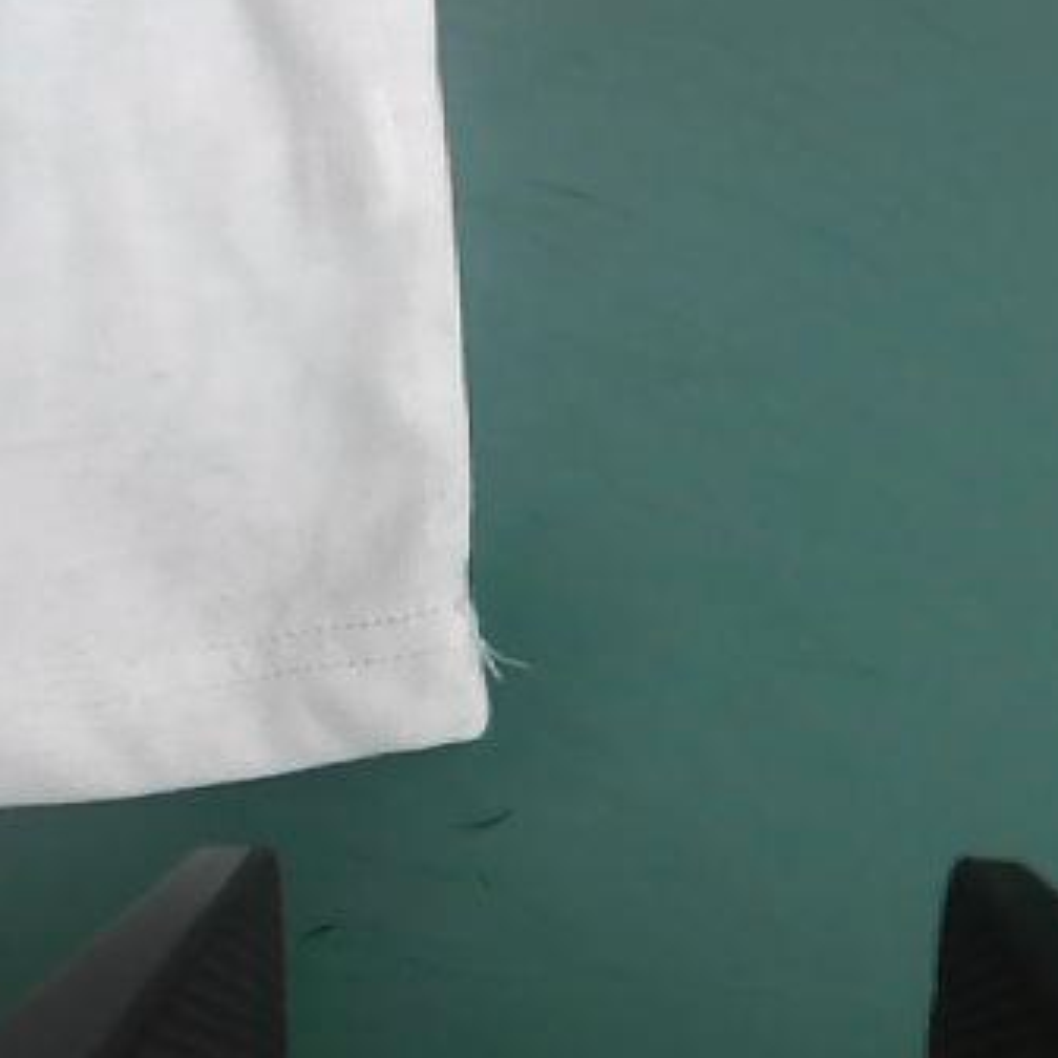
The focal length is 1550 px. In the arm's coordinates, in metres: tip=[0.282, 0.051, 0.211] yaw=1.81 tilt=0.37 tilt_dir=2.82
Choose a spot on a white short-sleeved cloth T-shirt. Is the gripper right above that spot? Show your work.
White short-sleeved cloth T-shirt: at (26, 395)
Where the gripper would land: (439, 719)
Offset right in the picture: about -0.060 m
Offset up in the picture: about 0.048 m
Picture right, in the arm's axes = (cos(yaw), sin(yaw)) = (cos(1.81), sin(1.81)) = (-0.237, 0.972)
Picture up, in the arm's axes = (-sin(yaw), cos(yaw)) = (-0.972, -0.237)
Move = offset right * picture right + offset up * picture up = -0.060 * (-0.237, 0.972) + 0.048 * (-0.972, -0.237) = (-0.032, -0.070) m
New position = tip + move = (0.282, 0.051) + (-0.032, -0.070) = (0.250, -0.019) m
Length of the move = sqrt((-0.032)^2 + (-0.070)^2) = 0.077 m
Lined up (within 0.02 m)? 0.077 >= 0.02, so no
